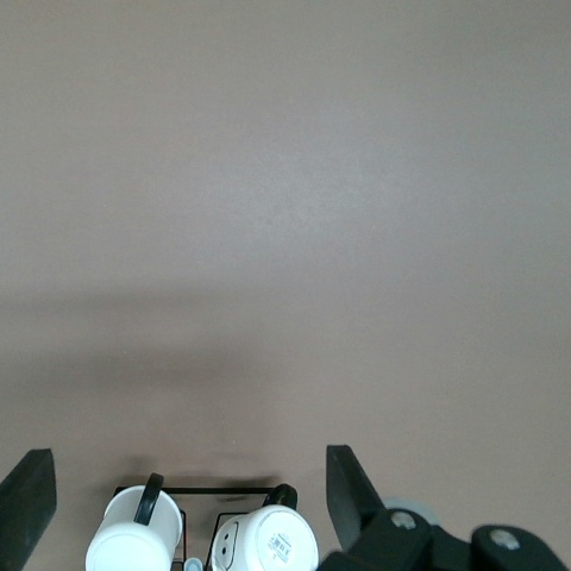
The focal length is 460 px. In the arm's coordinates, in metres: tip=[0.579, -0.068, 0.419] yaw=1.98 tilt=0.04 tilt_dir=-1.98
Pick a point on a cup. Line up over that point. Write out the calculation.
Cup: at (138, 534)
Spot straight below the gripper: (220, 306)
Offset right in the image: about -0.081 m
Offset up in the image: about -0.211 m
Image right, in the arm's axes = (cos(yaw), sin(yaw)) = (cos(1.98), sin(1.98)) = (-0.398, 0.917)
Image up, in the arm's axes = (-sin(yaw), cos(yaw)) = (-0.917, -0.398)
Move = offset right * image right + offset up * image up = -0.081 * (-0.398, 0.917) + (-0.211) * (-0.917, -0.398) = (0.226, 0.010) m
Target = tip + move = (0.579, -0.068) + (0.226, 0.010) = (0.805, -0.058) m
Distance to move = sqrt(0.226^2 + 0.010^2) = 0.226 m
Lined up before the move (within 0.02 m)? 0.226 >= 0.02, so no
